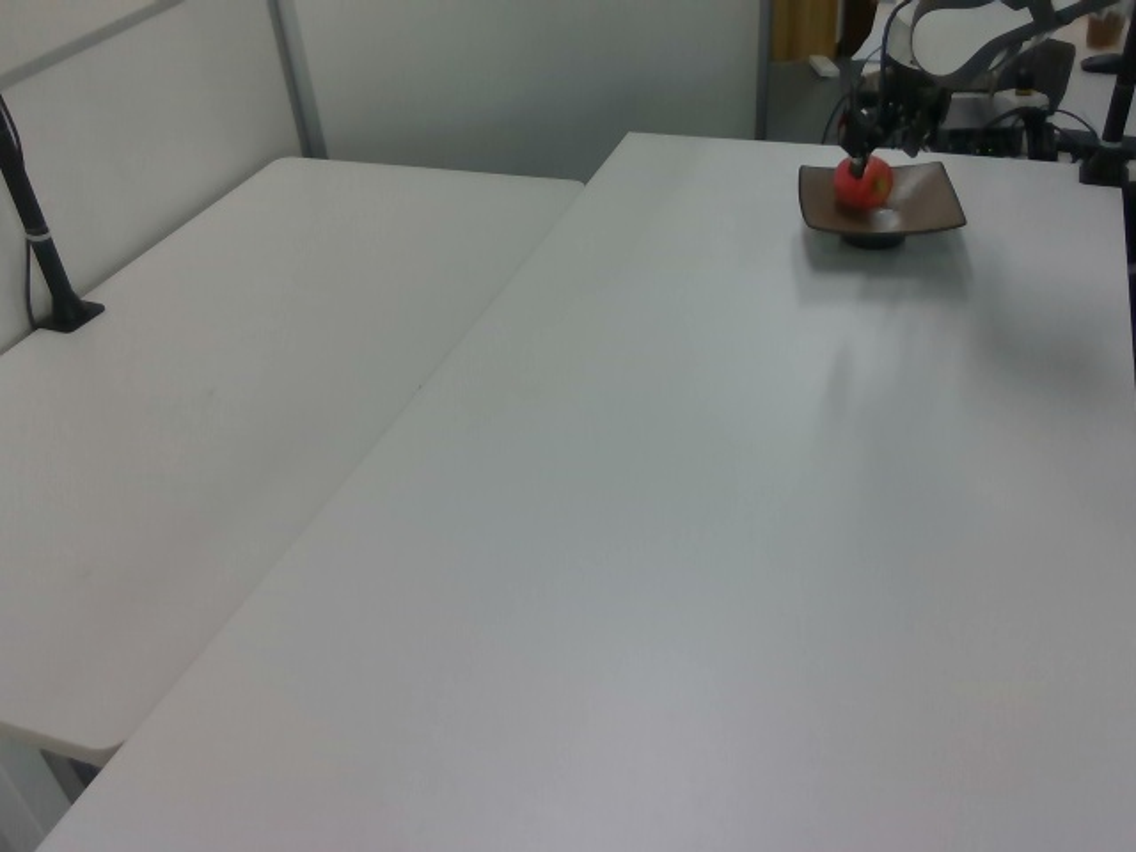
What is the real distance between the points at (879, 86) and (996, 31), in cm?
26.2
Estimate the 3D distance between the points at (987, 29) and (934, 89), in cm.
22.8
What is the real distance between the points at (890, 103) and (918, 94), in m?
0.035
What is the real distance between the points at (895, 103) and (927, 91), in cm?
3.8
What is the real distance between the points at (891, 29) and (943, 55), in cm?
16.8
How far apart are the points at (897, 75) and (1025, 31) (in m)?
0.247
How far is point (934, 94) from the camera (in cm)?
129.8
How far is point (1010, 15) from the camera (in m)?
1.040
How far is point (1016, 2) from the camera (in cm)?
103.1
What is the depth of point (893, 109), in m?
1.321
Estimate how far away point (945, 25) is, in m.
1.088
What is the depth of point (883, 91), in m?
1.309
